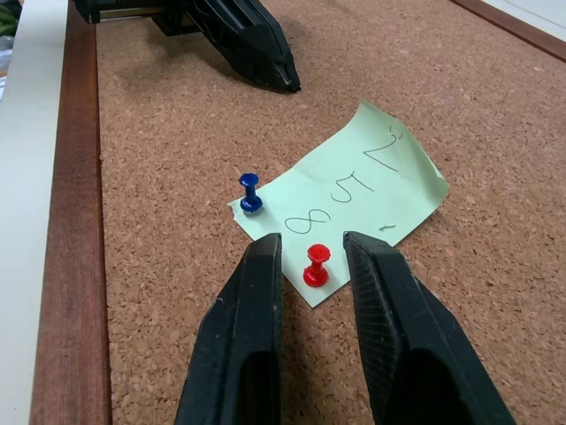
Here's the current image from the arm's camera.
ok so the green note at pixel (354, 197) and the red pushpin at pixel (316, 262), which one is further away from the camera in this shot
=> The more distant is the green note.
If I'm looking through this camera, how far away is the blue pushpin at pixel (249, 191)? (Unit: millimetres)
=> 122 mm from the camera.
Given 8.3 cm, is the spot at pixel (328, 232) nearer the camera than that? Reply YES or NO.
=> NO
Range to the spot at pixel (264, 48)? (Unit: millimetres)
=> The depth is 173 mm.
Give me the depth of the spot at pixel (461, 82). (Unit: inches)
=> Looks like 7.4 in.
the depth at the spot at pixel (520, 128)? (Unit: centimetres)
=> Its depth is about 16.1 cm.
